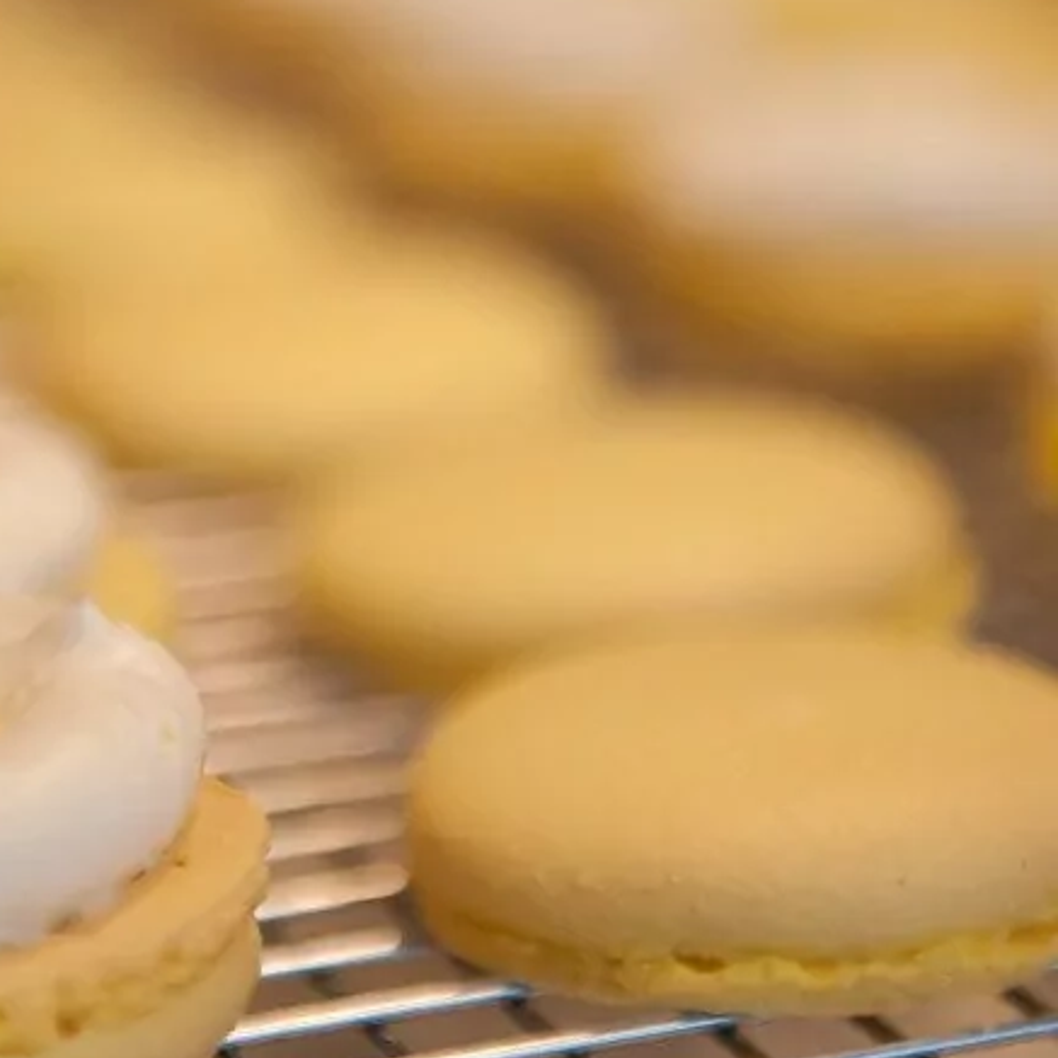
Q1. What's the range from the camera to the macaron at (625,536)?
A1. Around 11in

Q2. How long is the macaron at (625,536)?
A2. Around 2in

